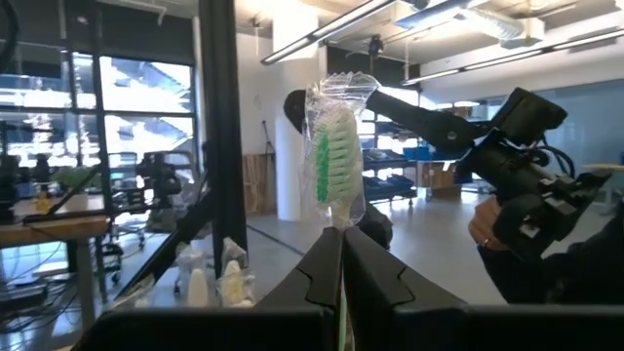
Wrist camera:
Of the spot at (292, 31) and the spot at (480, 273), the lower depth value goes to the spot at (480, 273).
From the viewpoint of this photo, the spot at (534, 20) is 4.34 m away.
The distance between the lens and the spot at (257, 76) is 4.68 m.
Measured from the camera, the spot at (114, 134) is 4.10 m away.
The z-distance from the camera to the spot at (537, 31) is 4.38 m.
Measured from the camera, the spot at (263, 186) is 4.87 m away.
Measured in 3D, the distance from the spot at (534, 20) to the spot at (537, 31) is 0.15 m.
